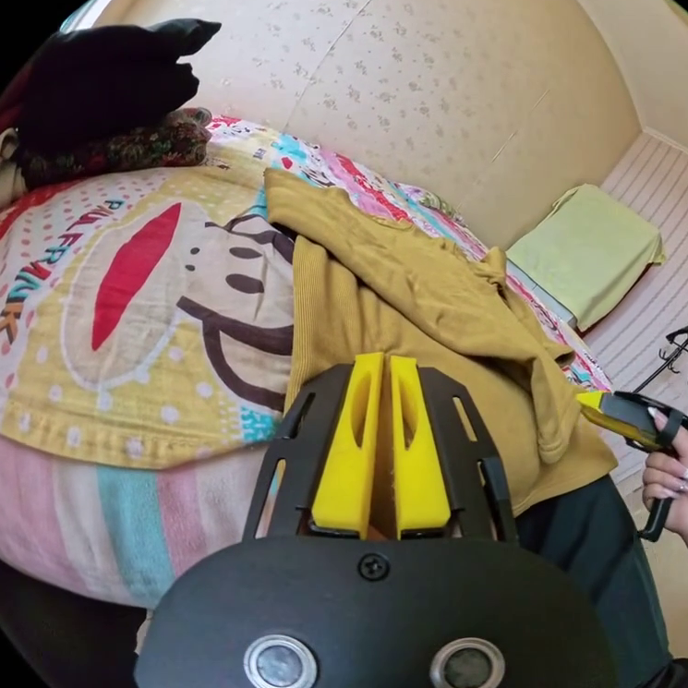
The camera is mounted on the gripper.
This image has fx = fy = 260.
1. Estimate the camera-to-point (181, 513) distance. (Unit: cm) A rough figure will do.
9
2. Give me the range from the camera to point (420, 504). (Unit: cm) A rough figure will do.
6
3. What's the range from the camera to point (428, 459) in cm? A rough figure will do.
7
